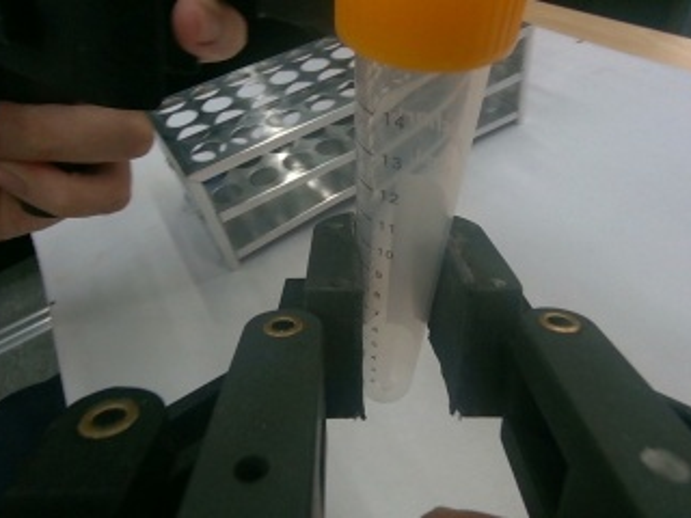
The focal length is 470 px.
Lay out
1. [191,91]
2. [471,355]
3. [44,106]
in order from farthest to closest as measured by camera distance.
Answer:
[191,91]
[44,106]
[471,355]

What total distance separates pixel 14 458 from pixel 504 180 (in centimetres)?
33.6

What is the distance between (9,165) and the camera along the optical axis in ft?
0.543

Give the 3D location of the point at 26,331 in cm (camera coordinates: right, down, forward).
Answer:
(-77.7, 17.7, 116.3)

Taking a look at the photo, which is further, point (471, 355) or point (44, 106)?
point (44, 106)

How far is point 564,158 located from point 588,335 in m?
0.284

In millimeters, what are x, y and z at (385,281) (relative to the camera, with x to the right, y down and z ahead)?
(7, 4, 87)

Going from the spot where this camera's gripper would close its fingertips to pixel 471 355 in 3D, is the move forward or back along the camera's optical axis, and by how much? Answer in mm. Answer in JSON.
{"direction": "back", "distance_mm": 32}

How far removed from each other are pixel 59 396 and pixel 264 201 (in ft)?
0.569

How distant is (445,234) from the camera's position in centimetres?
8.2

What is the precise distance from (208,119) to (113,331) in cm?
13.5

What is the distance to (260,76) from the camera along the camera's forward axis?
1.027 ft

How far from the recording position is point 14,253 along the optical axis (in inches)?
49.02

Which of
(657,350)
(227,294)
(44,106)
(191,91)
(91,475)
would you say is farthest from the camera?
(191,91)

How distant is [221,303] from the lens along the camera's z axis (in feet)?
0.903

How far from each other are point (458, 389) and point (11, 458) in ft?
0.945

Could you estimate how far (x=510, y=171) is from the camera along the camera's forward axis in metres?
0.316

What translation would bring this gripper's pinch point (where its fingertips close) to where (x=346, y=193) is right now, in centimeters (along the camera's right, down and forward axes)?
(-1.1, -4.9, 19.4)

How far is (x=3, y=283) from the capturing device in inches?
50.28

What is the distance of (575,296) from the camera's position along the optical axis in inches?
9.38

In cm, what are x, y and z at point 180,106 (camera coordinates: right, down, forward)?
(-10.4, -9.6, 29.8)

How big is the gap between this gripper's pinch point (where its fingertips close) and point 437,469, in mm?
116

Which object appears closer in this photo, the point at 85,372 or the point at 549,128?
the point at 85,372

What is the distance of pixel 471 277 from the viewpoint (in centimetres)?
7.9

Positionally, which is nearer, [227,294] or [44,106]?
[44,106]

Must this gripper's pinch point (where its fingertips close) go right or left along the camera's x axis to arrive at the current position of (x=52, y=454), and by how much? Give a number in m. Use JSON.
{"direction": "left", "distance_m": 0.045}

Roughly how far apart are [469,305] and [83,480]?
0.057 m
